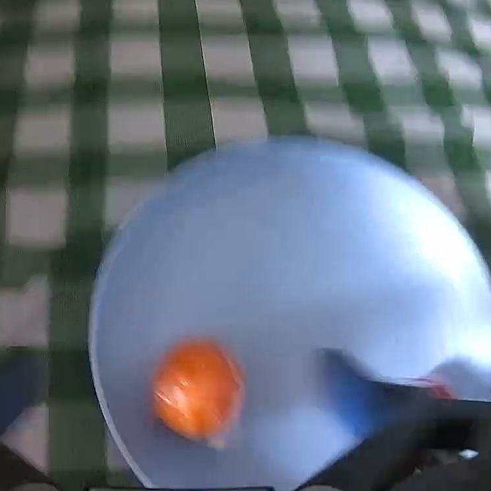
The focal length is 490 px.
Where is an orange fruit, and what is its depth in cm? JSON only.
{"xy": [197, 396], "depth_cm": 18.3}
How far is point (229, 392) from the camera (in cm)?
18.8
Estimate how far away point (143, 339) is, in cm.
20.5
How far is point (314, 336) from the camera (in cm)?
22.2
